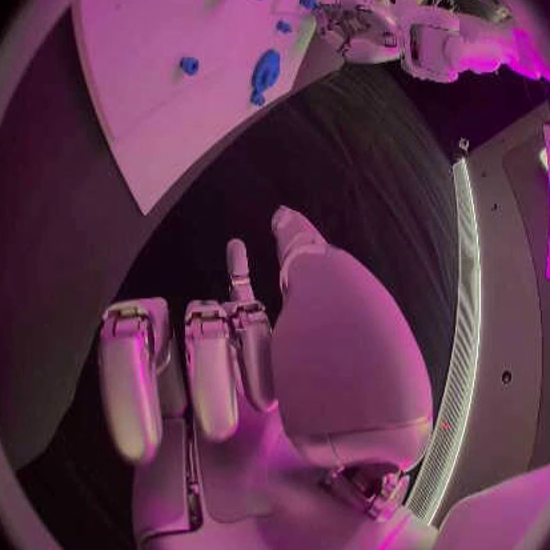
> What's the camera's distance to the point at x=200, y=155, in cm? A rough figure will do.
24 cm
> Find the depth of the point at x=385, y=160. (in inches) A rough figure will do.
37 in
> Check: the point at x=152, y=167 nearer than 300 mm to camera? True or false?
true
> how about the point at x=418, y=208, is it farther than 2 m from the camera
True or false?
false
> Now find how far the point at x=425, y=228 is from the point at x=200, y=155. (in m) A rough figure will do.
1.30 m
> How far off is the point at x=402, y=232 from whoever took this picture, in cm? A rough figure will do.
84 cm
